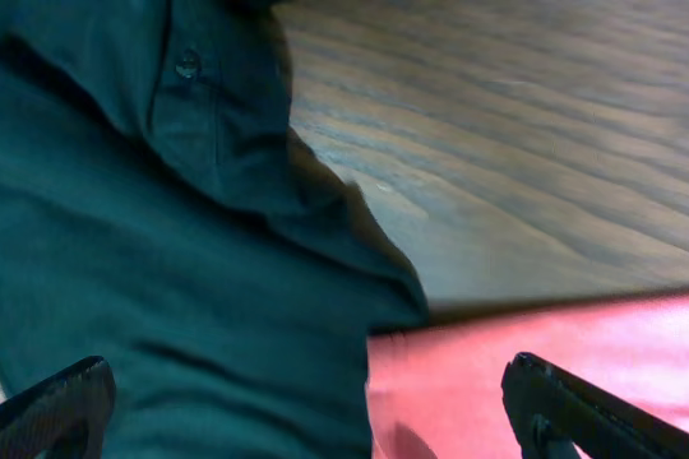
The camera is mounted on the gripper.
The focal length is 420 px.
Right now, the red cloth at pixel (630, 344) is 20.6 cm from the gripper tips.
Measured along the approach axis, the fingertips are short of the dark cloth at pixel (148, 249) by 11.2 cm.
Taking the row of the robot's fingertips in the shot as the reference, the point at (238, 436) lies below it.
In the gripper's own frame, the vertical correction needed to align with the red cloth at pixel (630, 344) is 7.5 cm down.
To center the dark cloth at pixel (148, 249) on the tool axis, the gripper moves 8.0 cm to the left and 2.8 cm down.
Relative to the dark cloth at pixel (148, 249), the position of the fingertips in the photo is lower.
